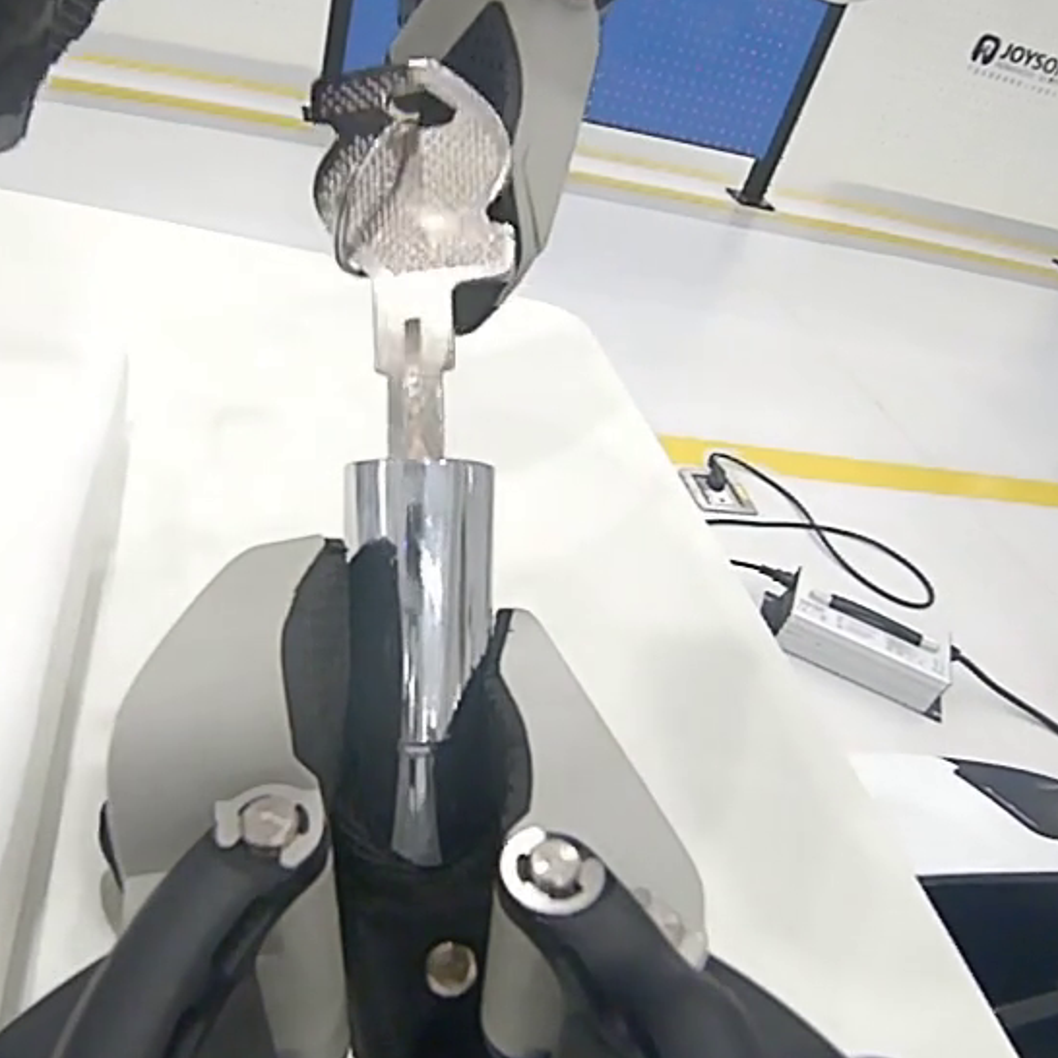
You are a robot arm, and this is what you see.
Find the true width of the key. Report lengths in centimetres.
Roughly 2.4 cm
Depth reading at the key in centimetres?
Roughly 11.6 cm
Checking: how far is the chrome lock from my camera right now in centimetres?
Roughly 10.9 cm
